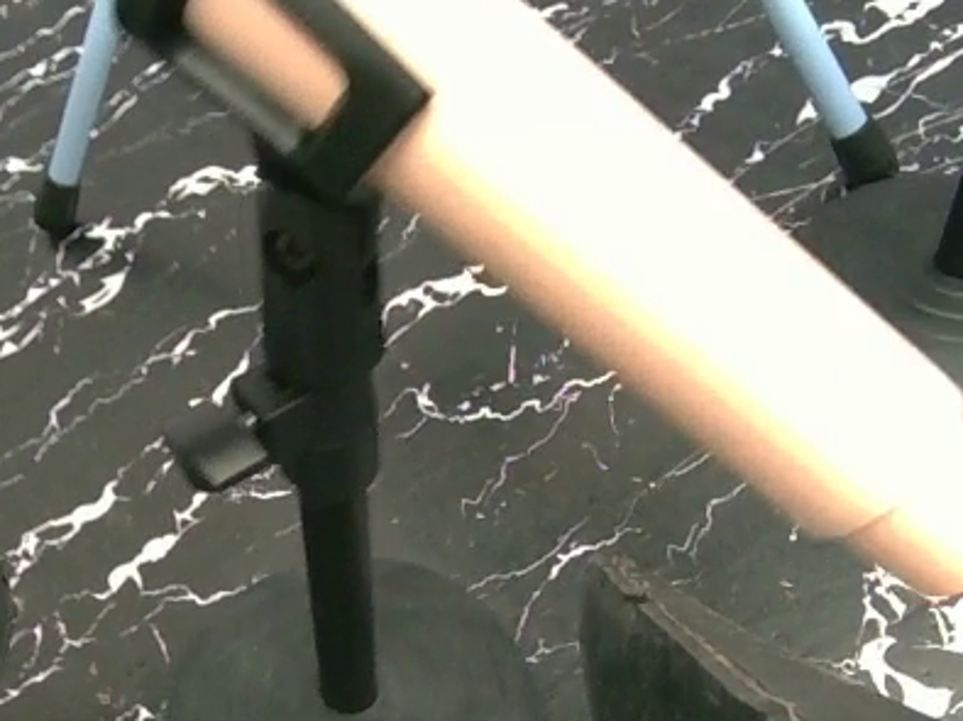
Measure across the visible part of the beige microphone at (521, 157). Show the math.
Real span ≈ 3.2 cm
Edge pixels: (454, 245), (593, 65)
Span in the image = sqrt((593 - 454)^2 + (245 - 65)^2) = 227 px
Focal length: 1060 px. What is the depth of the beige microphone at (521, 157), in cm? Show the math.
Distance from the camera = focal length * real span / span in the image = 1060 * 3.2 / 227 = 14.9 cm
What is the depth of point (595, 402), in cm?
38.6
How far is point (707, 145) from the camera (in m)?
0.452
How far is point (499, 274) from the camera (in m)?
0.158
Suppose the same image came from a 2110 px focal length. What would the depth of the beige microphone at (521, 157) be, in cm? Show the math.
Distance from the camera = focal length * real span / span in the image = 2110 * 3.2 / 227 = 29.7 cm
